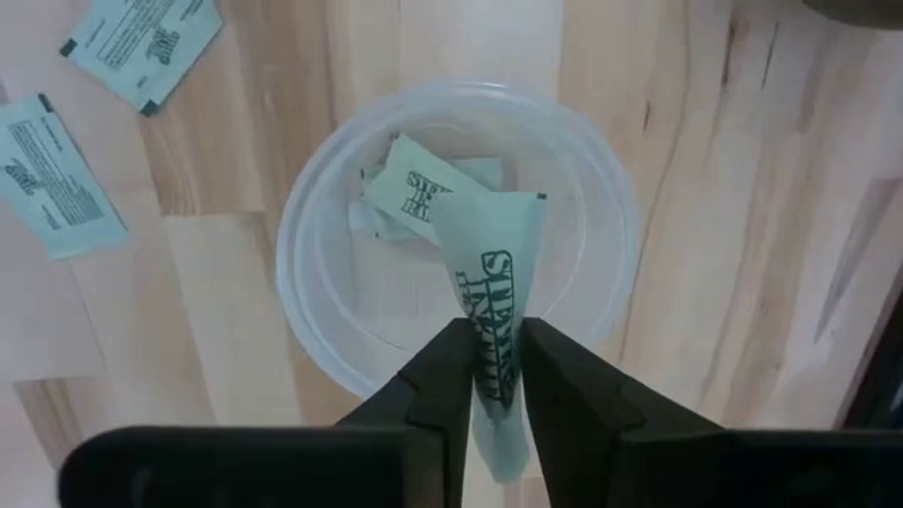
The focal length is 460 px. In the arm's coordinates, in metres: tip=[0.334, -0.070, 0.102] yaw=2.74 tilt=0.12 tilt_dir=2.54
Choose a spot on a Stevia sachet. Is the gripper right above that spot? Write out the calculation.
Stevia sachet: pixel (497, 302)
Spot straight below the gripper: (498, 335)
Gap right in the picture ≈ -0.002 m
Gap up in the picture ≈ 0.012 m
Picture right, in the arm's axes = (cos(yaw), sin(yaw)) = (cos(2.74), sin(2.74)) = (-0.920, 0.391)
Picture up, in the arm's axes = (-sin(yaw), cos(yaw)) = (-0.391, -0.920)
Move = gap right × picture right + gap up × picture up = -0.002 × (-0.920, 0.391) + 0.012 × (-0.391, -0.920) = (-0.003, -0.012) m
Goal = tip + move = (0.334, -0.070) + (-0.003, -0.012) = (0.331, -0.082) m
Distance to move = √((-0.003)² + (-0.012)²) = 0.012 m
Lined up (within 0.02 m)? 0.012 < 0.02, so yes
